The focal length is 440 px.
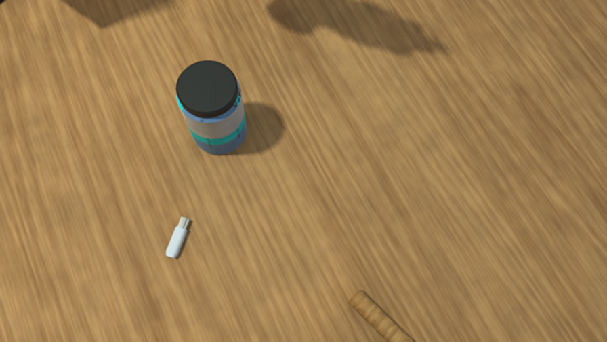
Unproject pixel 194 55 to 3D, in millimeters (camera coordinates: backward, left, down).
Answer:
(-721, 177, -189)

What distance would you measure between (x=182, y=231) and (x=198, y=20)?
1.183ft

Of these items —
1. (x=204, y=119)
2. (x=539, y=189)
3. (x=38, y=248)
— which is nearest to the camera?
(x=204, y=119)

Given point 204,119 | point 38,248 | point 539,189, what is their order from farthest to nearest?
point 539,189 > point 38,248 > point 204,119

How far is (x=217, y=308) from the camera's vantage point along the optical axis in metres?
0.596

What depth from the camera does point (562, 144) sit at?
0.707 metres

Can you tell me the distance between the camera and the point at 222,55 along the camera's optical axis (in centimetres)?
72.3

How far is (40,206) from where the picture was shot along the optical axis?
2.055 feet

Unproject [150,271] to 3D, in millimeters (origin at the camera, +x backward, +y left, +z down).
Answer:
(-607, 210, 137)

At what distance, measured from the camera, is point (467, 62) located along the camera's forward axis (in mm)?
747

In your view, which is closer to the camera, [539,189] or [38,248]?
[38,248]

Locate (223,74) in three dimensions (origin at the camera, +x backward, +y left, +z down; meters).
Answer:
(-0.558, 0.101, -0.122)

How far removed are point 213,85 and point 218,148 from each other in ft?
0.374

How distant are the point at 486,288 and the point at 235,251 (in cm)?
36.0

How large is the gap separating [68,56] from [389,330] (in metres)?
0.639

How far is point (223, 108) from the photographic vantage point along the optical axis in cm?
54.4

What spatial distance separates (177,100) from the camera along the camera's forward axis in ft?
1.847

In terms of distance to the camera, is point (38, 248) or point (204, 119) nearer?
point (204, 119)

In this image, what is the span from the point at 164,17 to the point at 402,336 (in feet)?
2.023

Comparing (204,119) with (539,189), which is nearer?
(204,119)

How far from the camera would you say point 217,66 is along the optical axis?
561 millimetres

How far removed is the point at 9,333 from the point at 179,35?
0.494m

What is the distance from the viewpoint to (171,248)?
23.81 inches
